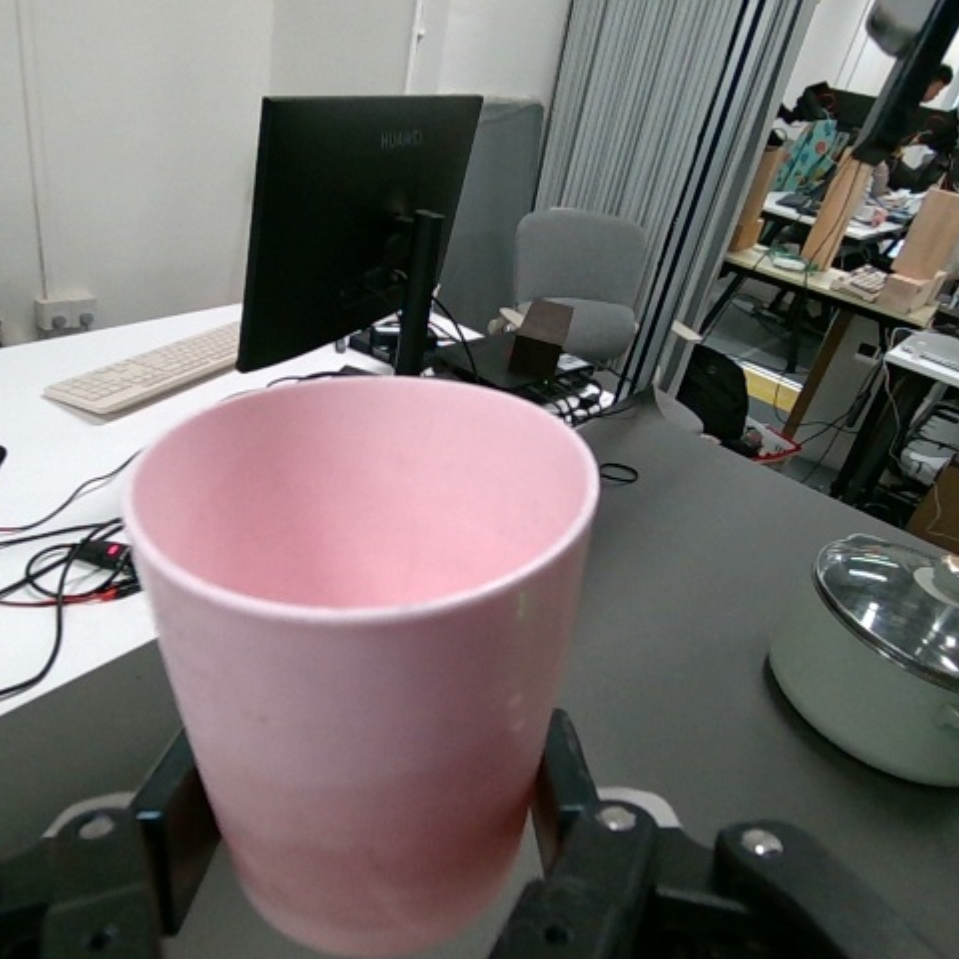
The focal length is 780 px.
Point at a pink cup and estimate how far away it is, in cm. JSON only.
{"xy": [364, 640], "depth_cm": 8.8}
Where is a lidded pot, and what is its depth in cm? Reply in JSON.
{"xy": [924, 670], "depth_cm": 67.7}
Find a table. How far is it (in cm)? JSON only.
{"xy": [702, 600], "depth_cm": 95.1}
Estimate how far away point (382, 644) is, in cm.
8.9
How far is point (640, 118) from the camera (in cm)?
229.6
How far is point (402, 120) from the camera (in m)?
1.007
